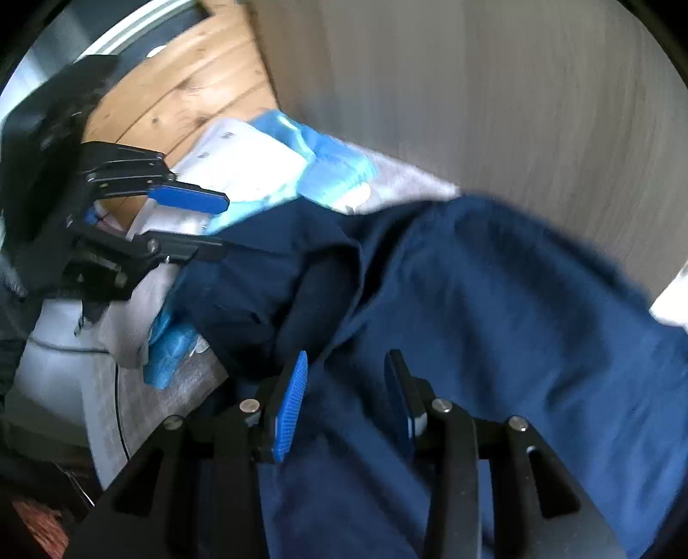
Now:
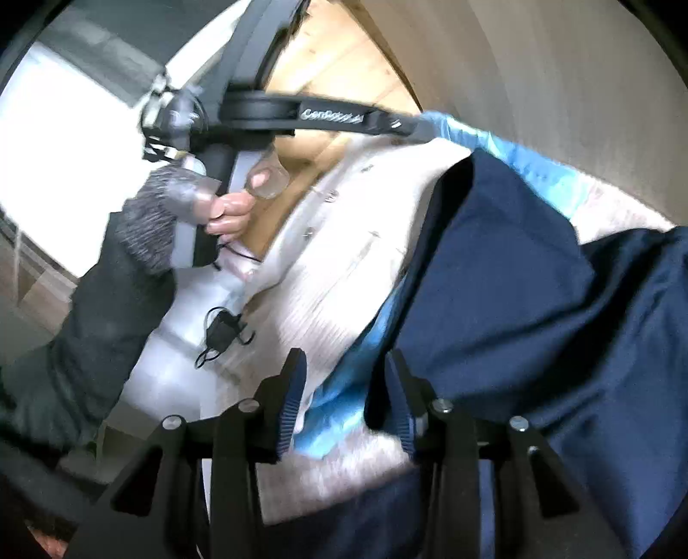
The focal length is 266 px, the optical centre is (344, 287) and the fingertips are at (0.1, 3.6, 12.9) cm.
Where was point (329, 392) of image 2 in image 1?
[160, 328]
